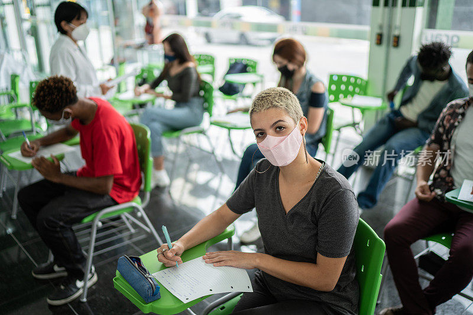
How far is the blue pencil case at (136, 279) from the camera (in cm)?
133.6
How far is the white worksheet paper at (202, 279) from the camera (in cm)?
140.3
